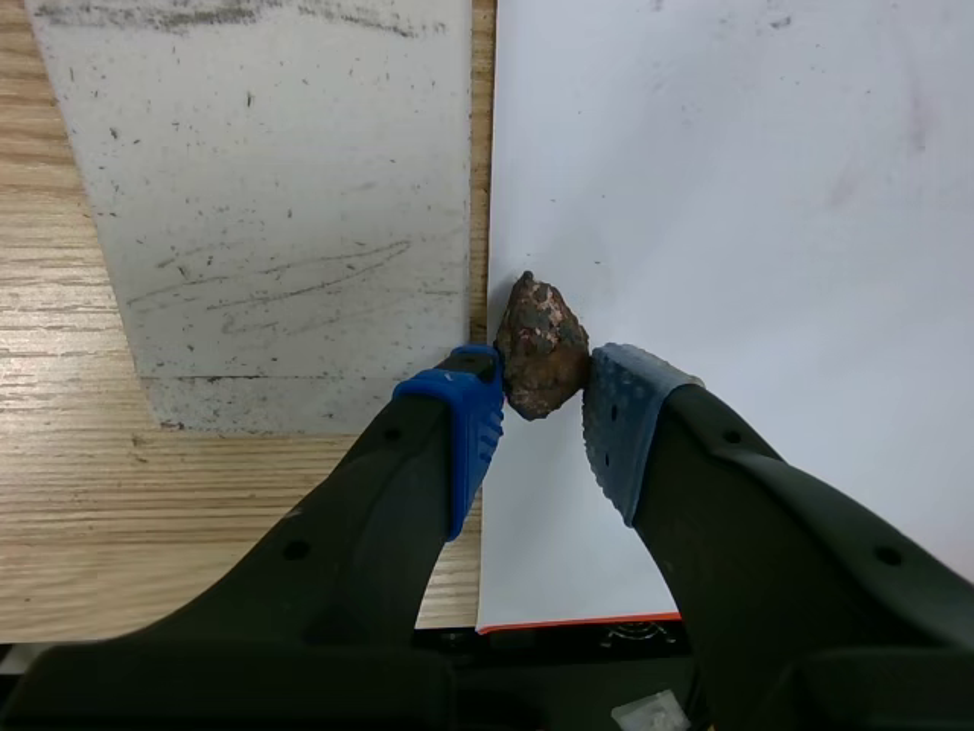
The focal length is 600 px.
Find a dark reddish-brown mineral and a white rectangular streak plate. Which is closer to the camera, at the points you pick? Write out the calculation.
Dark reddish-brown mineral: at (542, 341), depth ≈ 12.7 cm
White rectangular streak plate: at (271, 148), depth ≈ 8.9 cm
Compare the depths: 8.9 < 12.7
Closer to the camera: white rectangular streak plate
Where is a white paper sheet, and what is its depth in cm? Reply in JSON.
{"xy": [735, 178], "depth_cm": 10.7}
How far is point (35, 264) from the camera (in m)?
0.108
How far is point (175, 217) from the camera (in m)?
0.093
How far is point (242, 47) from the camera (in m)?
0.082
